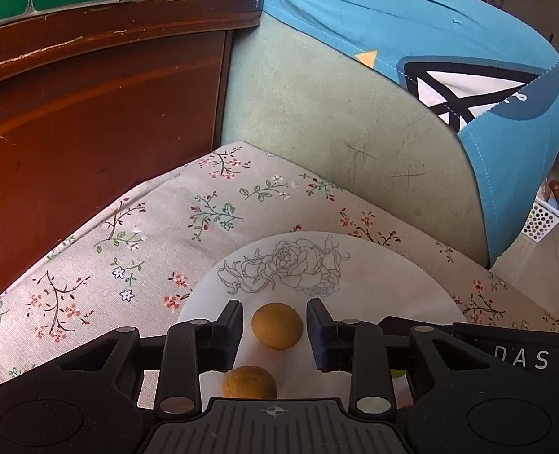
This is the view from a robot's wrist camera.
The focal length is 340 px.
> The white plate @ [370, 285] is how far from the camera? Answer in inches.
9.5
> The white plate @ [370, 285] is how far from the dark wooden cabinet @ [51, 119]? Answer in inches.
9.9
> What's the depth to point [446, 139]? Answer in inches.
9.6
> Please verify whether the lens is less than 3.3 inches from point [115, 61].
Nope
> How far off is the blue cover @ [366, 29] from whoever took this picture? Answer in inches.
9.1
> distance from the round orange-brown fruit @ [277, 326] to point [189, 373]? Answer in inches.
4.6
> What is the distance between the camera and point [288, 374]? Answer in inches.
7.2
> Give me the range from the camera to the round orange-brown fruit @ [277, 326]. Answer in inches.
7.3
